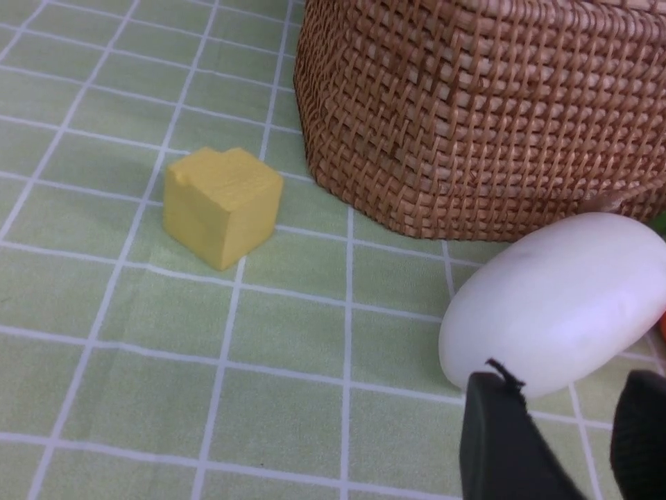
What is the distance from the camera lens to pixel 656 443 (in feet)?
0.34

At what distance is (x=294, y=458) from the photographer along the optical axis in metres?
0.22

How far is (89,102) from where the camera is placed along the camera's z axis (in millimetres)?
326

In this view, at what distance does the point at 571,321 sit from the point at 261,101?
0.712ft

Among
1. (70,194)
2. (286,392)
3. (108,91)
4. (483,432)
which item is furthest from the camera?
(108,91)

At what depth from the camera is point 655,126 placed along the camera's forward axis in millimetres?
281

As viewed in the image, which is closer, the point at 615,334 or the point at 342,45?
the point at 615,334

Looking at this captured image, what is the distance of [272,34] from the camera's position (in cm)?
42.0

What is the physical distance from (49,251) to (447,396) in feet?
0.56

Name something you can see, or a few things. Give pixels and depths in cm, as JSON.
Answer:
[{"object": "radish", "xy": [558, 302], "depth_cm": 22.8}]

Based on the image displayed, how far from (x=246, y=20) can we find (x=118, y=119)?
14.3cm

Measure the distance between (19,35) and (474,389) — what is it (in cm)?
35.0

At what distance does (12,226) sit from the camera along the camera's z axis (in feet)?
0.85

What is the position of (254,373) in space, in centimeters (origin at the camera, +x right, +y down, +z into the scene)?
(-3.0, 4.7, 23.6)

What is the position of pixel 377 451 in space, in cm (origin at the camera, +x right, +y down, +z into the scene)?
(1.6, 7.2, 22.5)

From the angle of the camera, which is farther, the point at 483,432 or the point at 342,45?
the point at 342,45

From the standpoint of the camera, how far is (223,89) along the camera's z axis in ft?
1.19

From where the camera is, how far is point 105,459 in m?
0.20
